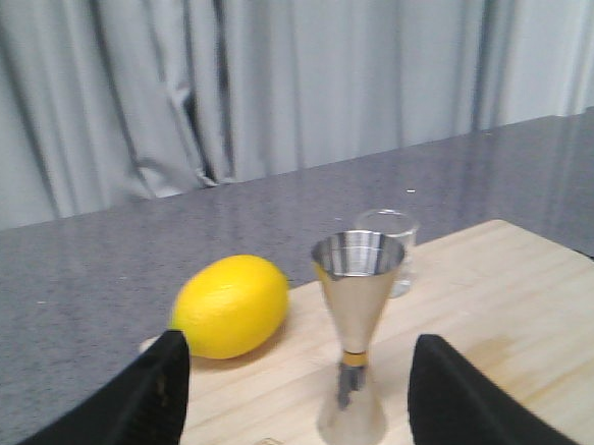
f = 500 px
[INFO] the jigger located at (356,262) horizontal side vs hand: right
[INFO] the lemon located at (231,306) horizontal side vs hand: left
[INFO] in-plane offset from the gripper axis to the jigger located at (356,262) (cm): 3.0 right and 4.0 down
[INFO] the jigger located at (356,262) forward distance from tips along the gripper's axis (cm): 14.3
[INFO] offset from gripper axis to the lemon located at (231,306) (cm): 4.4 left and 9.3 down
